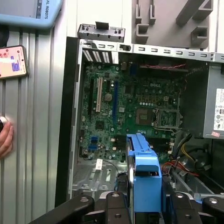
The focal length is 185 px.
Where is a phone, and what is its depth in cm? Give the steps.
Position in the image: (3, 63)
Opposite edges: (0, 47), (4, 78)
Span in the image = sqrt((4 - 0)^2 + (78 - 47)^2) = 31 px
Actual span: about 7.9 cm
Distance = focal length * actual span / span in the image = 185 * 7.9 / 31 = 47.1 cm
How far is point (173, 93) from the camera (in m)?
0.485
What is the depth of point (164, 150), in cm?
48.5
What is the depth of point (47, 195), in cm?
49.1
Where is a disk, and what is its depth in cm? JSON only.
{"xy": [146, 172], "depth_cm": 14.0}
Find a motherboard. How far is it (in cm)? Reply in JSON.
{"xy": [133, 108], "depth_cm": 48.1}
